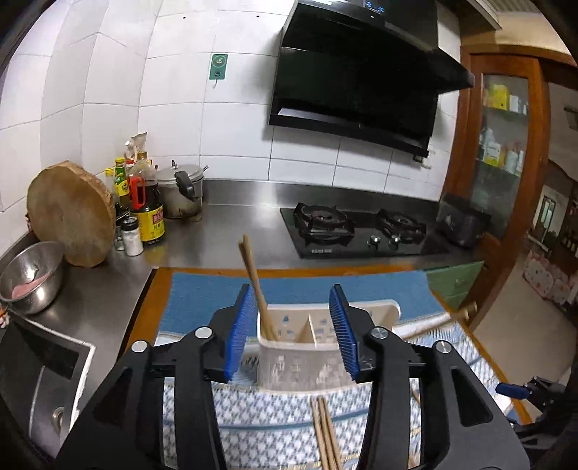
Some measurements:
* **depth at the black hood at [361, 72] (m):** 0.783
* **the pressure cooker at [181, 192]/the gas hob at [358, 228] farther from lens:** gas hob
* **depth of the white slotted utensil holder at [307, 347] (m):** 0.215
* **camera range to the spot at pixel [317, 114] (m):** 0.892
